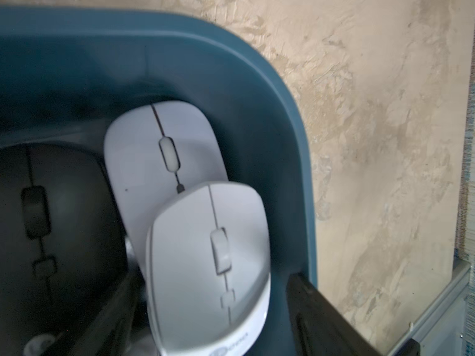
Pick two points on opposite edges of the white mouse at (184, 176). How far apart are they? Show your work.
True span ≈ 5.0 cm
Edges: (116, 200), (223, 163)
Apparent span = √((223 - 116)² + (200 - 163)²) = 113 px
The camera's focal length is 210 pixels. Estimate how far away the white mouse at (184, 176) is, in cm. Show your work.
Distance from the camera = focal length × true span / apparent span = 210 × 5.0 / 113 = 9.3 cm
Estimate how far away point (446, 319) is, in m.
0.362
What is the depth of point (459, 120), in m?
0.279
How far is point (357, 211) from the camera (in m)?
0.205
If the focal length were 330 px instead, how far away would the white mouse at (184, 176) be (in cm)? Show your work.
Distance from the camera = focal length × true span / apparent span = 330 × 5.0 / 113 = 14.6 cm
